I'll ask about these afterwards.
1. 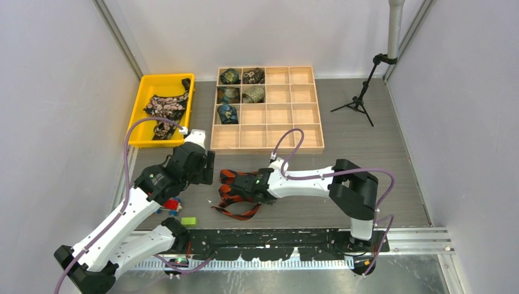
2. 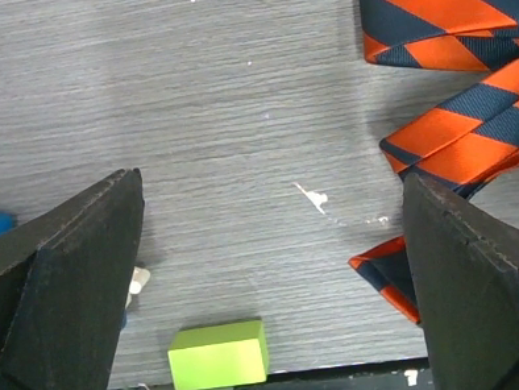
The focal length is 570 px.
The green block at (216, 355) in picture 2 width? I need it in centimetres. Approx. 3.3 cm
